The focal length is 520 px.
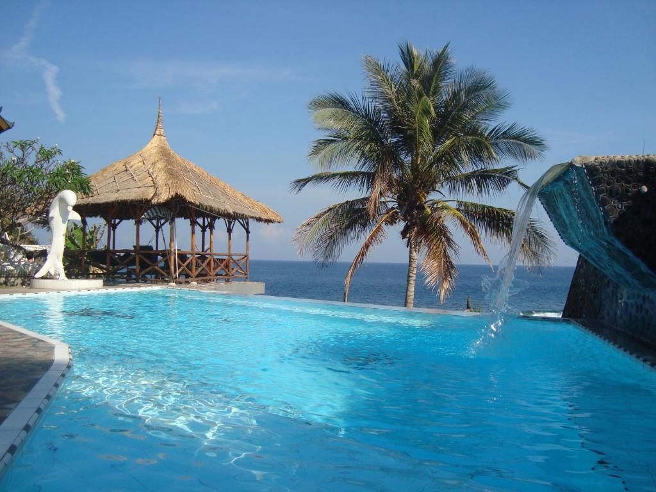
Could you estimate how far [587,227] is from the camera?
5504mm

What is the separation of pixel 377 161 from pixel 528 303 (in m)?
27.9

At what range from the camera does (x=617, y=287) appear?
276 inches

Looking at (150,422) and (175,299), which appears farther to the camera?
(175,299)

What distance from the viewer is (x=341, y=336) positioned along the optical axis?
730 centimetres

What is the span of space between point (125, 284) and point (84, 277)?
2016 mm

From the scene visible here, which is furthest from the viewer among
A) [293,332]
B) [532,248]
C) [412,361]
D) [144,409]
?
[532,248]

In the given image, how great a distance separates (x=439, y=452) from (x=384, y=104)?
888 cm

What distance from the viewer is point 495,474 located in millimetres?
2832

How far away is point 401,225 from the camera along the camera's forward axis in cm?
1166

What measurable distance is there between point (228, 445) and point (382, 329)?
4873mm

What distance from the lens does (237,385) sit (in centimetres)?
455

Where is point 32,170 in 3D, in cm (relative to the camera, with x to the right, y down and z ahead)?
(-723, -186, 1273)

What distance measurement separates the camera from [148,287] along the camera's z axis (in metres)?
11.9

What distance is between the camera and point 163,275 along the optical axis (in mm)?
13586

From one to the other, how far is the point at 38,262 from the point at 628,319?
12.8m

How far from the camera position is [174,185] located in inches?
487

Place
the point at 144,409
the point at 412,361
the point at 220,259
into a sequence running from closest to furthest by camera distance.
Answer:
1. the point at 144,409
2. the point at 412,361
3. the point at 220,259

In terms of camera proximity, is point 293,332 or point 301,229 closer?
point 293,332

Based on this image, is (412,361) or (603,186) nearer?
(603,186)

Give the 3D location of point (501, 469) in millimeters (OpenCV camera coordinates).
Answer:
(970, 1245, 2904)

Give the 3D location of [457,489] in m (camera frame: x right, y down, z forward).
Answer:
(0.65, 1.22, 2.61)

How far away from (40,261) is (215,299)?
5.79 m
